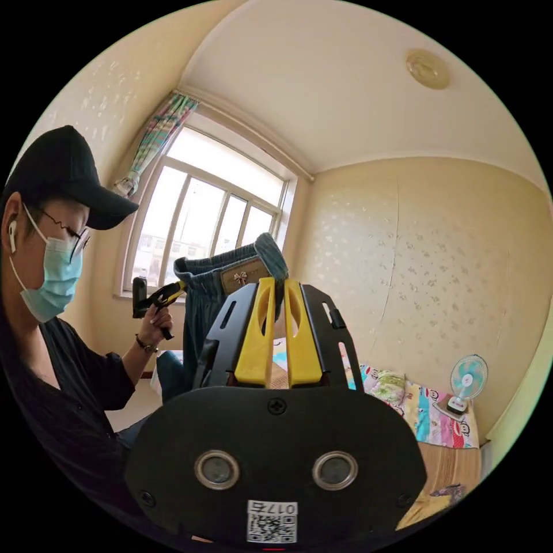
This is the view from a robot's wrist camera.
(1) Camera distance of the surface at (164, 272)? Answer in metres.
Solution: 1.343
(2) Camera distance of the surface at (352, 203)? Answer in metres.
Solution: 1.727
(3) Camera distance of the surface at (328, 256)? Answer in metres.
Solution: 1.893
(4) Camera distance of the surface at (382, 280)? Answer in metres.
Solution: 1.415
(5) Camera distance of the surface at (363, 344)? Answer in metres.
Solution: 1.443
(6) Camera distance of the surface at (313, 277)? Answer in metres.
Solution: 2.013
